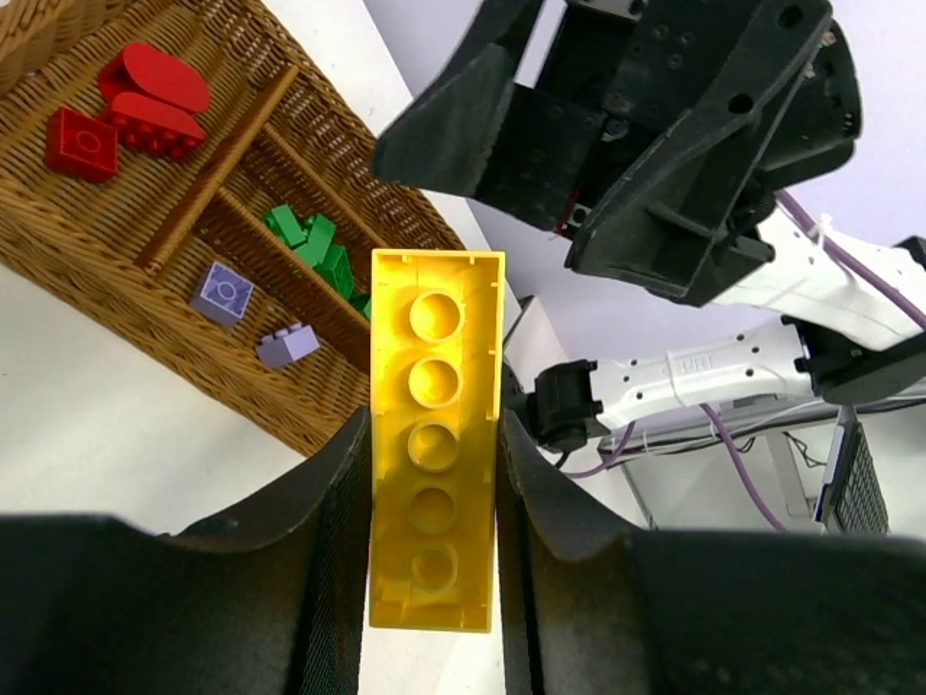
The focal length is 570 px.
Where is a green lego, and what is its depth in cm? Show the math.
Location: (281, 220)
Opposite edges: (274, 210), (297, 245)
Span in pixels = √((297 − 274)² + (245 − 210)²) = 42 px
Physical span ≈ 3.2 cm
Depth = focal length × physical span ÷ span in pixels = 570 × 3.2 ÷ 42 = 43.4 cm
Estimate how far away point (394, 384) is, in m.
0.14
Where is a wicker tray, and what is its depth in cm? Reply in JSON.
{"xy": [271, 90], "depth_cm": 45.7}
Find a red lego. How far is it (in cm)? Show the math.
Location: (81, 145)
Opposite edges: (73, 176), (92, 119)
Span in pixels = √((92 − 73)² + (176 − 119)²) = 60 px
Physical span ≈ 3.7 cm
Depth = focal length × physical span ÷ span in pixels = 570 × 3.7 ÷ 60 = 35.1 cm
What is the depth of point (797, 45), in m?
0.17
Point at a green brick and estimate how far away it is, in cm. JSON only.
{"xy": [333, 268], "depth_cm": 47.3}
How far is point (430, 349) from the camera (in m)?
0.14
